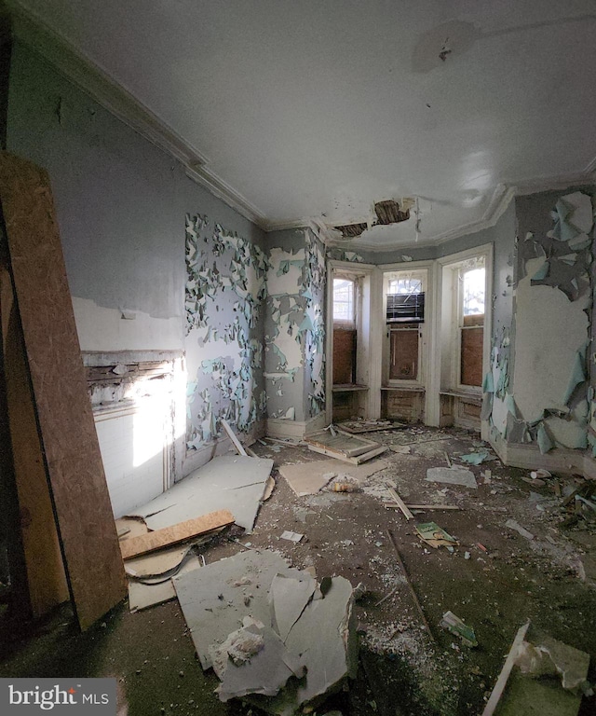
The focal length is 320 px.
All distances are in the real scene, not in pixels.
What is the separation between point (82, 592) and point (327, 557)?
4.19 feet

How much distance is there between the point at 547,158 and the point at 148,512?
4.40 m

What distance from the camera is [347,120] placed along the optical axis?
92.4 inches

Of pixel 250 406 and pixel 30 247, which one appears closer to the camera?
pixel 30 247

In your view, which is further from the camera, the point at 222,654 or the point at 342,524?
the point at 342,524

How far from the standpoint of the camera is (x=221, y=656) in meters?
1.25

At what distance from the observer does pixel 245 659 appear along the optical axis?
1.20 metres

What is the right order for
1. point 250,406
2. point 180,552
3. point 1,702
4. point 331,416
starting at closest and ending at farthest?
point 1,702
point 180,552
point 250,406
point 331,416

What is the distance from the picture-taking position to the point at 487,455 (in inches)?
146

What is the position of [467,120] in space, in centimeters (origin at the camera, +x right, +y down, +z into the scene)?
(125, -174, 234)

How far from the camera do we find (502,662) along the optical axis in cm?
130

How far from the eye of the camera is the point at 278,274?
4.31m

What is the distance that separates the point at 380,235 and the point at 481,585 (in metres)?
4.33

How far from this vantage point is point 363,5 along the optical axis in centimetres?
154

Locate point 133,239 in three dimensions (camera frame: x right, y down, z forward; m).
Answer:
(-1.19, -0.86, 2.31)

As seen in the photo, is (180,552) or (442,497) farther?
(442,497)

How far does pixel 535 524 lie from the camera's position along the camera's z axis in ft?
7.71

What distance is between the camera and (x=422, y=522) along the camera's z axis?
238cm

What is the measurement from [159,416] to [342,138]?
267cm

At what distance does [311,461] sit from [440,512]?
4.73 feet

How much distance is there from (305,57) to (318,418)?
3.81m

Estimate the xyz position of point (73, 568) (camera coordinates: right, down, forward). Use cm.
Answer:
(-100, 93, 141)

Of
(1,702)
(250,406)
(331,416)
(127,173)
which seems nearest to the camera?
(1,702)
